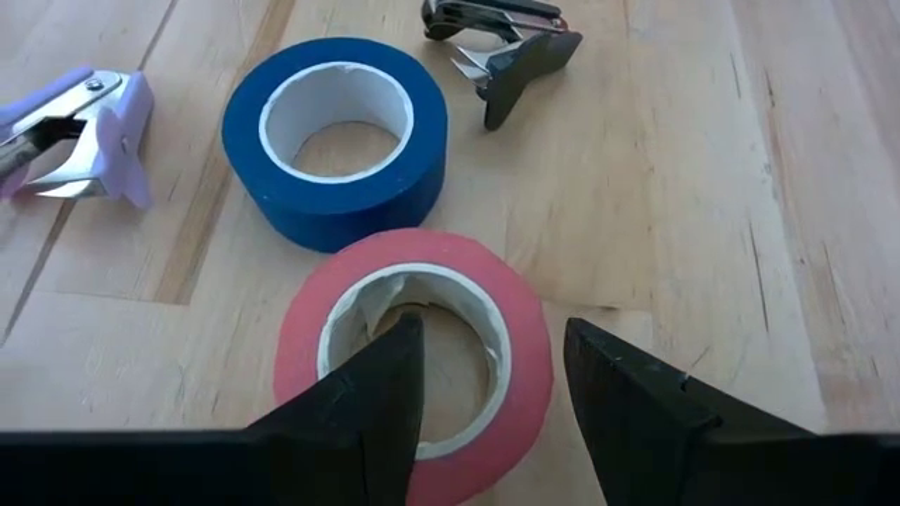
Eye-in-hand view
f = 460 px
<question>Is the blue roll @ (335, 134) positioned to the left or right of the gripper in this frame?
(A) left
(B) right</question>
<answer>(A)</answer>
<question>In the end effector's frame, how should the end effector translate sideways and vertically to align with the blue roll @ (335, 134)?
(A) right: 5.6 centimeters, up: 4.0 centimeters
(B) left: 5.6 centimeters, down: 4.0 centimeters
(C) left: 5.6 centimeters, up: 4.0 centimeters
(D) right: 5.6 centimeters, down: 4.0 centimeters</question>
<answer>(C)</answer>
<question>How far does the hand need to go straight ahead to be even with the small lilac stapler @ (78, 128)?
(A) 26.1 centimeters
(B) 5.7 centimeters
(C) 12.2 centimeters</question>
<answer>(B)</answer>
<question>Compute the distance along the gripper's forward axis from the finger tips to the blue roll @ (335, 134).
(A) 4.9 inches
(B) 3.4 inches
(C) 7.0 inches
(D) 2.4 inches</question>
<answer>(B)</answer>
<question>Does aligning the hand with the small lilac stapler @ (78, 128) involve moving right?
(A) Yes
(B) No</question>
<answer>(B)</answer>
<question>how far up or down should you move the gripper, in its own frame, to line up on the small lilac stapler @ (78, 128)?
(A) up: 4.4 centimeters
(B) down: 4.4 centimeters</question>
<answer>(A)</answer>
